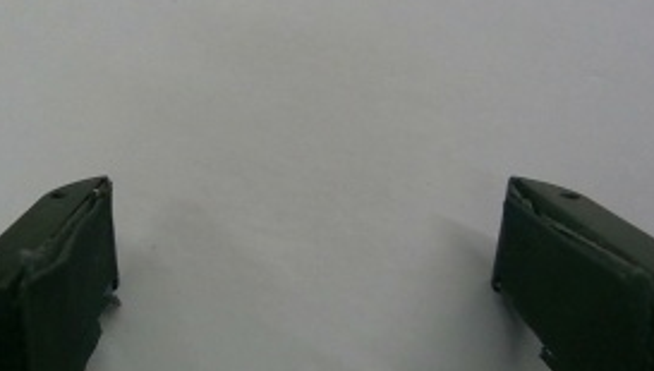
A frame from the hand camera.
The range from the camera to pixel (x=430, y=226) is 4.6 inches.
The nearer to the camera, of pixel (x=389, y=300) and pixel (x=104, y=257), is pixel (x=104, y=257).
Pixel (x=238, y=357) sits 3.9 inches from the camera.
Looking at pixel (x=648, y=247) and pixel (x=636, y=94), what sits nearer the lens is pixel (x=648, y=247).
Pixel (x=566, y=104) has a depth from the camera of 5.4 inches.
